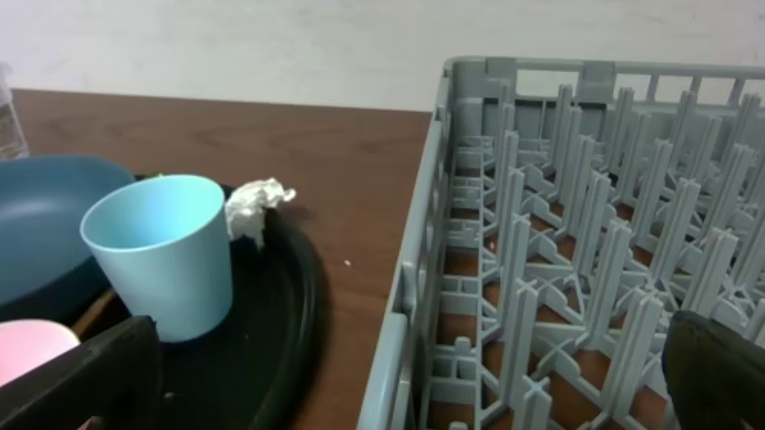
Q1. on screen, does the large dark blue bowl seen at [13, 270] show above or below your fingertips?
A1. above

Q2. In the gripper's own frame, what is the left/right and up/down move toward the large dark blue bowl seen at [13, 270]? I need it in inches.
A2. 11.7 to the left / 5.7 down

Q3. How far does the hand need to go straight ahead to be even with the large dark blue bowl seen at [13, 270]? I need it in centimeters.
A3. 22.8

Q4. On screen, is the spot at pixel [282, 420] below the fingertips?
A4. yes

